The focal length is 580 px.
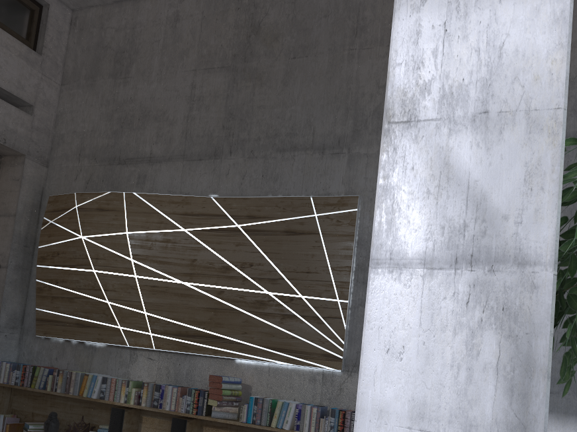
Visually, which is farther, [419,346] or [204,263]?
[204,263]

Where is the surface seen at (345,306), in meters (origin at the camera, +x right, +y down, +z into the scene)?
(0.48, 0.76, 4.88)

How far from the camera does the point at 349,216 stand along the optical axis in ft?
16.7

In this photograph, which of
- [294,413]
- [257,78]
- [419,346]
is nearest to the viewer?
[419,346]

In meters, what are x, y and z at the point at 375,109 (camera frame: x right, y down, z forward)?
(0.76, -0.92, 5.30)

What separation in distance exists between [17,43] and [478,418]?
6499 millimetres

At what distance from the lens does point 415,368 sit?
4.21 ft

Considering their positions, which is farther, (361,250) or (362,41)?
(362,41)

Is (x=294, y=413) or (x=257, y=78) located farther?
(x=257, y=78)

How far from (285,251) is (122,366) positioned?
2.04 m

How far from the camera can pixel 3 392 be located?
590 centimetres

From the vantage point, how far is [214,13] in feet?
20.6

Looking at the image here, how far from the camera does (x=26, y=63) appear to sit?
6.47 metres

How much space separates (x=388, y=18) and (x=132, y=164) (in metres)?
2.89

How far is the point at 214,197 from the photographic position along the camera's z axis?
5633 mm

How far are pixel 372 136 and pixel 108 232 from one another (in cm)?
269

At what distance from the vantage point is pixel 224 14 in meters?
6.23

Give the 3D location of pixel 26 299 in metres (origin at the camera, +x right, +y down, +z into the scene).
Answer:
(-2.89, 0.92, 6.29)

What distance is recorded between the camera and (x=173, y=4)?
6.54 metres

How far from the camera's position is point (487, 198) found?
1.33 meters

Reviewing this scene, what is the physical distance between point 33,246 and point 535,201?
242 inches

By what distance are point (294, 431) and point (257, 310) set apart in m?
1.14

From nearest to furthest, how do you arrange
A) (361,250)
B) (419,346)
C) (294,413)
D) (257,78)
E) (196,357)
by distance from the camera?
(419,346), (294,413), (361,250), (196,357), (257,78)
